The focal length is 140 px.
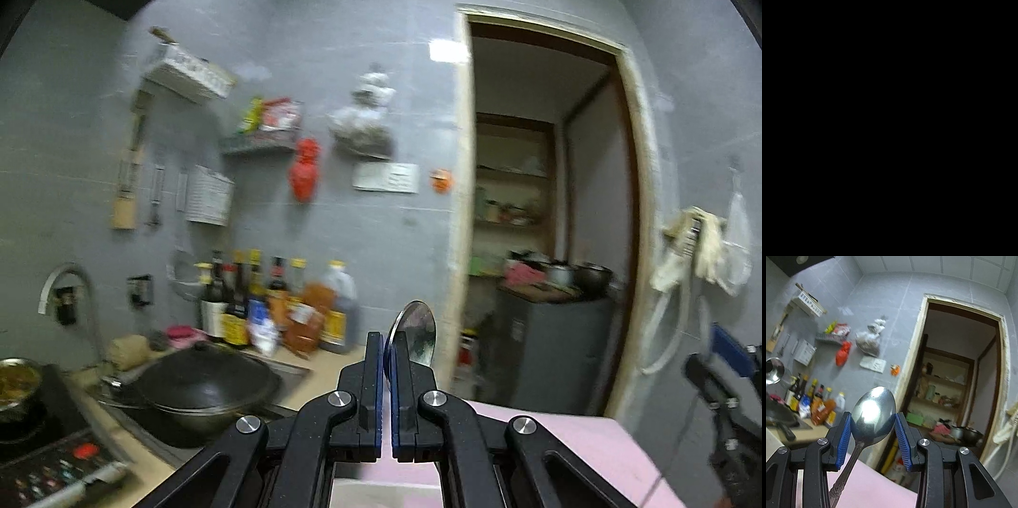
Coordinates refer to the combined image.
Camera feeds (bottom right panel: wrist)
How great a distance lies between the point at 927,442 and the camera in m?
0.080

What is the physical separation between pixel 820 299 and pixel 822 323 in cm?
21.6

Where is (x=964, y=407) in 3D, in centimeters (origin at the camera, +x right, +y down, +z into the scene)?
(107.3, 36.8, 180.5)

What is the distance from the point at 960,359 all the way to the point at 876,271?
1747mm

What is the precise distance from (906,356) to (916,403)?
1360 mm

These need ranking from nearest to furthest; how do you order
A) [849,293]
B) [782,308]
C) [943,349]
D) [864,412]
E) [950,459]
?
1. [950,459]
2. [864,412]
3. [782,308]
4. [849,293]
5. [943,349]

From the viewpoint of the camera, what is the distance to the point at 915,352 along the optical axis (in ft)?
3.021

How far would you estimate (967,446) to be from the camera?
99.5 centimetres

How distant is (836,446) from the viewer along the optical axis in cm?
7.2

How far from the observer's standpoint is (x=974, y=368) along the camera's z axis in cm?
188.5

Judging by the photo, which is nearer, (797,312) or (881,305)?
(797,312)

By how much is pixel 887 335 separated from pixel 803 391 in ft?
2.314

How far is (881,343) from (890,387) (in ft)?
1.069

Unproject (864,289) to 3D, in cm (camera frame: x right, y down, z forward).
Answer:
(-24.9, -94.1, 114.9)

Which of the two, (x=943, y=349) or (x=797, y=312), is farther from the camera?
(x=943, y=349)

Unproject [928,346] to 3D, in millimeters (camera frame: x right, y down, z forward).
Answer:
(615, -572, 2172)

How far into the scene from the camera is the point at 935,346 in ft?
6.986

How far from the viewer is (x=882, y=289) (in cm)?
109.0

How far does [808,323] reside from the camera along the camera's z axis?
85.4 centimetres

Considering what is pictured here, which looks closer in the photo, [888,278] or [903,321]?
[903,321]

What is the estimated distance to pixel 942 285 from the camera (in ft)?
3.171

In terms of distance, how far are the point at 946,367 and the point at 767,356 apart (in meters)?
2.291

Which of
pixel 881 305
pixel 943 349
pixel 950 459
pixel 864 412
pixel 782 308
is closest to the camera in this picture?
pixel 950 459
